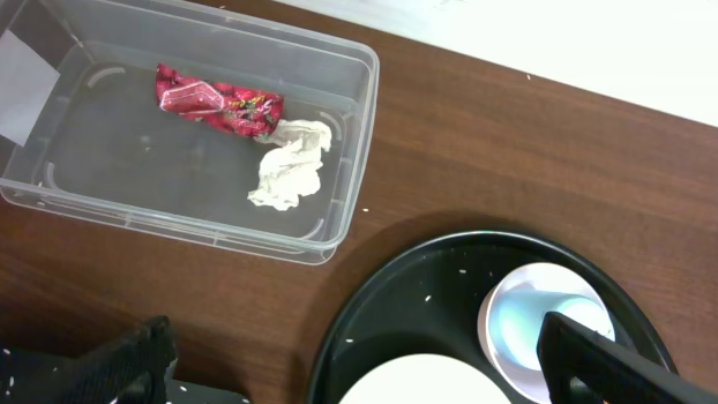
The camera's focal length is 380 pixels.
lens-to-spot at (479, 141) distance: 44.0 cm
camera-to-spot at (463, 365) distance: 34.1 cm
the spot at (74, 329) z distance from camera: 33.1 cm
Distance (the spot at (52, 179), the spot at (561, 350)): 45.0 cm
the spot at (52, 179) camera range: 36.5 cm
